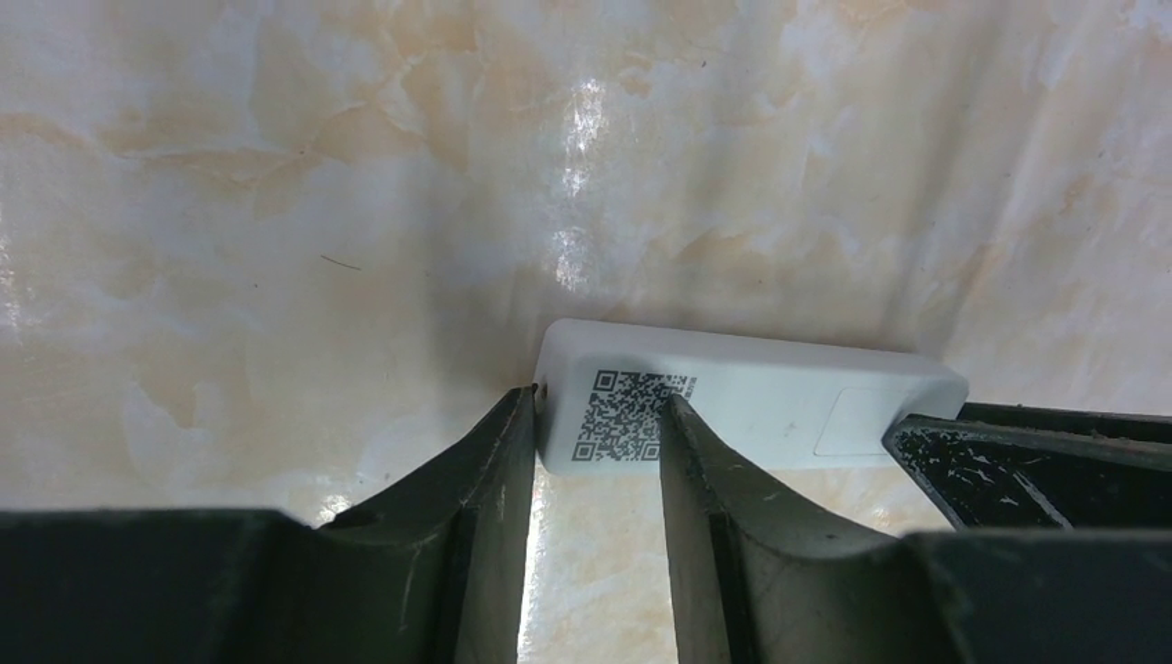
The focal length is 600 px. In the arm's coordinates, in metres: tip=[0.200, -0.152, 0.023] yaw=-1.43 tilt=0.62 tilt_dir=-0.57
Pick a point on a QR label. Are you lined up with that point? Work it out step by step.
QR label: pixel (628, 394)
Where the gripper would land if lowered vertically: (595, 409)
Error right in the image ≈ 0.005 m
Error up in the image ≈ 0.006 m
Image right, in the arm's axes = (cos(yaw), sin(yaw)) = (cos(-1.43), sin(-1.43)) = (0.140, -0.990)
Image up, in the arm's axes = (-sin(yaw), cos(yaw)) = (0.990, 0.140)
Move = error right · image right + error up · image up = 0.005 · (0.140, -0.990) + 0.006 · (0.990, 0.140) = (0.007, -0.004) m
Target = tip + move = (0.200, -0.152) + (0.007, -0.004) = (0.207, -0.156) m
Distance to move = √(0.007² + (-0.004)²) = 0.008 m
Lined up (within 0.02 m)? 0.008 < 0.02, so yes
